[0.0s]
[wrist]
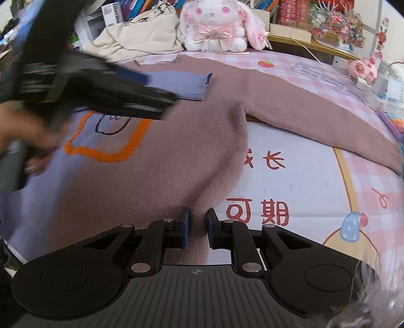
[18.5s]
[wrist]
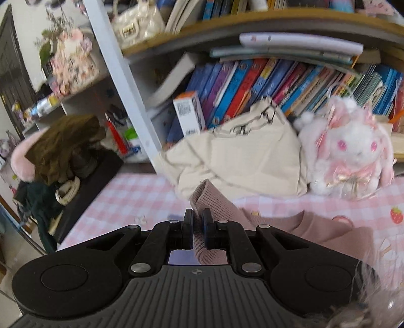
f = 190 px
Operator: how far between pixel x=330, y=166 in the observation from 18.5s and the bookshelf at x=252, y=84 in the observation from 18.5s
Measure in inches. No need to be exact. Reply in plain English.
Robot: 9 inches or so.
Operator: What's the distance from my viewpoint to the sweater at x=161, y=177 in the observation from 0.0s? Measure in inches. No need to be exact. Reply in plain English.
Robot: About 7 inches from the camera.
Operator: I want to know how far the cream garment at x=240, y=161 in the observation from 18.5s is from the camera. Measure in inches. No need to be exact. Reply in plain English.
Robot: Roughly 14 inches from the viewpoint.
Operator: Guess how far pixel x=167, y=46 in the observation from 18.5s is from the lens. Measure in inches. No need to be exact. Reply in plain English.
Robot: Roughly 15 inches.
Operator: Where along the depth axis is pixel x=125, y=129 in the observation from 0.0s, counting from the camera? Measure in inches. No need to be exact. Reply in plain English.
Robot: I'd say 9 inches.
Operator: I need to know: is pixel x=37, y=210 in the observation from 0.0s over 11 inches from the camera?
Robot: no
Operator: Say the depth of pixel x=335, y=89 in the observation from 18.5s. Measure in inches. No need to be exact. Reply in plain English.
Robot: That's 11 inches.
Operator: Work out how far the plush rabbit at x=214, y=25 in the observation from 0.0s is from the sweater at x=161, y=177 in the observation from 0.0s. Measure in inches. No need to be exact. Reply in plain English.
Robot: It's about 15 inches.
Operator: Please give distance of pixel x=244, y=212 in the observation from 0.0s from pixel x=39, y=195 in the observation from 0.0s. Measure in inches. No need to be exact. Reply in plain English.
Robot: 10 inches
